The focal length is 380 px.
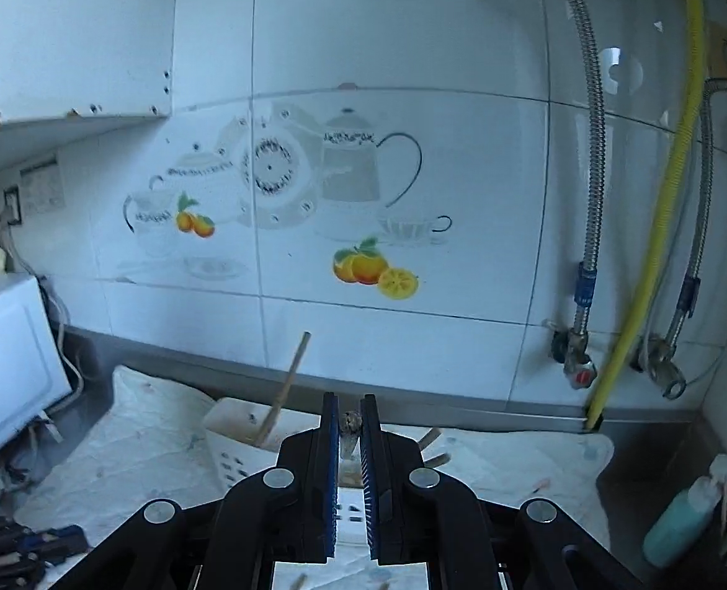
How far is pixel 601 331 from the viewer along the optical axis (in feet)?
1.296

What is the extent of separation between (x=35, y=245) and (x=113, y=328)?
0.281 meters

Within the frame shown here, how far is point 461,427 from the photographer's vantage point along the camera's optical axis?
1.489 ft

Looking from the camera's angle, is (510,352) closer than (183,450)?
Yes

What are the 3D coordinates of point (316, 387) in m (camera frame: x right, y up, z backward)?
(-0.061, -0.121, -0.489)

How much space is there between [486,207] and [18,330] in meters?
0.730

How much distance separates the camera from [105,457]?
445 mm

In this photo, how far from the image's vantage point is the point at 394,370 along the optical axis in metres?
0.478

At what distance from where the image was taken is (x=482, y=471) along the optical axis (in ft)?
1.478

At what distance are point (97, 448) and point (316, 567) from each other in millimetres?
394

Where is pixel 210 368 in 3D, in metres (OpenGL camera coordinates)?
(-0.222, -0.106, -0.518)

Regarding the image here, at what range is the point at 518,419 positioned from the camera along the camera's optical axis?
43.4 centimetres

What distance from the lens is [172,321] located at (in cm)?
53.4

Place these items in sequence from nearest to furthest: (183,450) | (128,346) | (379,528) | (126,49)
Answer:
(379,528) → (126,49) → (183,450) → (128,346)

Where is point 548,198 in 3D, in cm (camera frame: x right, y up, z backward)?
(19.7, 10.4, -36.3)

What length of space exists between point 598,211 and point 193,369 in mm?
562

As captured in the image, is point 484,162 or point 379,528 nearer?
point 379,528

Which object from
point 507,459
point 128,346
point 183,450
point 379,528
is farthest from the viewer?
point 128,346

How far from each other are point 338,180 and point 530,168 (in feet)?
0.681

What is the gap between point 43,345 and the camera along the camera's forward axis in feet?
1.653

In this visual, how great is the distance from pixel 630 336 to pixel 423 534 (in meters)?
0.426

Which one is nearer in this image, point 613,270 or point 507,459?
point 613,270

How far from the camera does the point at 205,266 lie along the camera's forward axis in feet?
1.594
